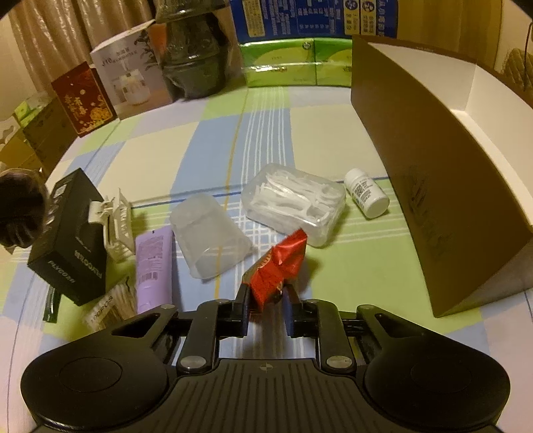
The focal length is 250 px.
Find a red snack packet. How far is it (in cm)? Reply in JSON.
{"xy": [278, 266], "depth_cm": 14.0}
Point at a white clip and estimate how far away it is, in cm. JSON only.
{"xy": [115, 221], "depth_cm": 22.0}
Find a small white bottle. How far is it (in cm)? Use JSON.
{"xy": [366, 193], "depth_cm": 20.8}
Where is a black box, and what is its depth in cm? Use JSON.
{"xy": [71, 239], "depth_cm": 17.6}
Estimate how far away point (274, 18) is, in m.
0.30
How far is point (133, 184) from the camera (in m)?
0.30
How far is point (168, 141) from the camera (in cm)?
34.6
